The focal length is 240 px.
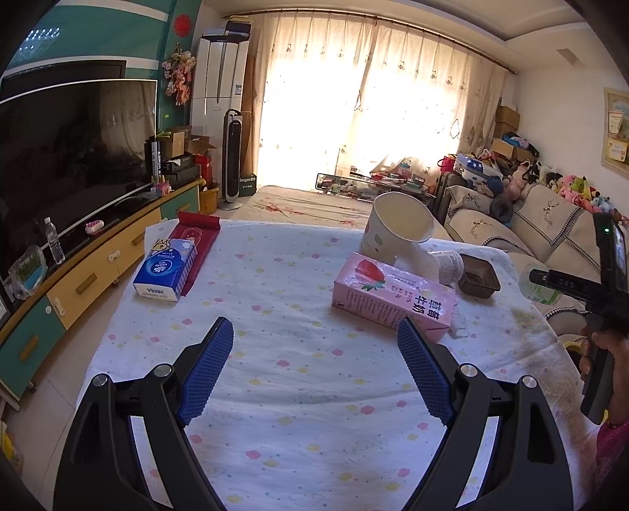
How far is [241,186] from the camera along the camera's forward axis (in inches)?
96.17

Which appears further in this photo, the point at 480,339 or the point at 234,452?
the point at 480,339

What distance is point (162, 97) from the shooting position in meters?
1.457

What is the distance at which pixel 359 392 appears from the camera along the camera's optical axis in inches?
6.61

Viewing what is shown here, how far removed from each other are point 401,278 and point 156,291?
0.823 feet

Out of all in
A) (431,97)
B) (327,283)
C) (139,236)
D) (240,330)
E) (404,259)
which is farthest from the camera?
(431,97)

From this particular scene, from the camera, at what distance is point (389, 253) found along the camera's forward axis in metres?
0.262

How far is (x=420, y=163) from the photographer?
96.08 inches

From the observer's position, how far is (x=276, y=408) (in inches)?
5.89

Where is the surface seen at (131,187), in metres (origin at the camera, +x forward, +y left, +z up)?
(1.349, 1.325, 0.526)

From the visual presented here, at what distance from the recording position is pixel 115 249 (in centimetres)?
103.3

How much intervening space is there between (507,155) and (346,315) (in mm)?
2690

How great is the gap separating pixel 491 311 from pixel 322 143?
261.4 cm

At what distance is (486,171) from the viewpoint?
1.760 metres

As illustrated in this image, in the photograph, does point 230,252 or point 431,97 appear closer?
point 230,252

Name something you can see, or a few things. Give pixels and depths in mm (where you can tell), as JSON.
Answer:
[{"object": "TV cabinet", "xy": [98, 275]}, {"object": "red wrapper", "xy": [201, 236], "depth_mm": 296}, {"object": "tipped paper cup", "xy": [397, 232], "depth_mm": 259}, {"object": "blue tissue pack", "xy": [165, 271], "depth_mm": 216}, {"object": "brown plastic tray", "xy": [478, 275], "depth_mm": 322}, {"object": "held cup", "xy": [539, 287]}]

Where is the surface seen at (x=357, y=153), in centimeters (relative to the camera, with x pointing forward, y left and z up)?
(252.0, -50.2, 119.3)

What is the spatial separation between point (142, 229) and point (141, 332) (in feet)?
4.642
